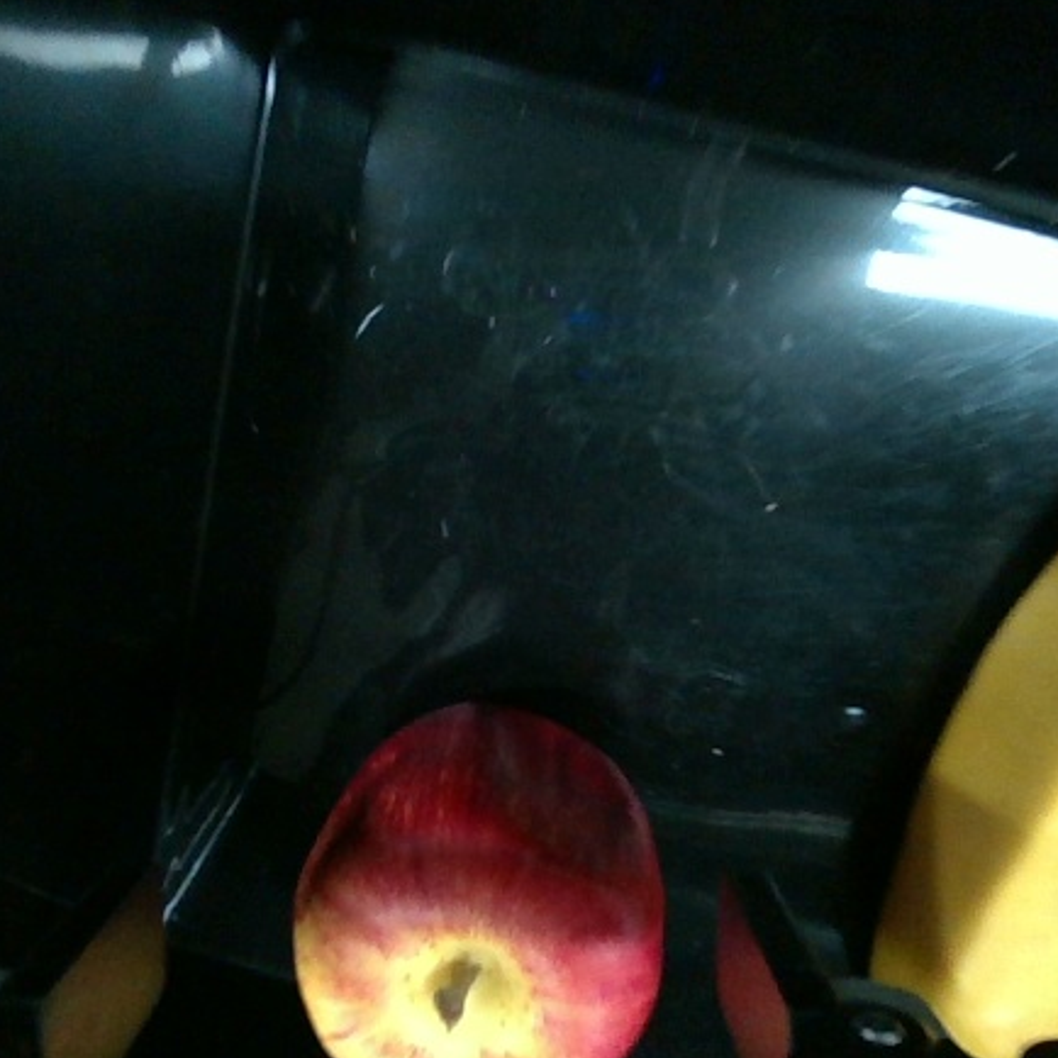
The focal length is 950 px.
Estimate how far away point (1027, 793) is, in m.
0.171
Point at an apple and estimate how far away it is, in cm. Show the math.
Position in the image: (474, 944)
Endpoints: (293, 914), (664, 914)
Apparent span = 664 - 293 = 371 px
Actual span ≈ 6.6 cm
Distance = focal length · actual span / apparent span = 950 · 6.6 / 371 = 16.9 cm
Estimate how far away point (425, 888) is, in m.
0.157
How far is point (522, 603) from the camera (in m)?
0.209
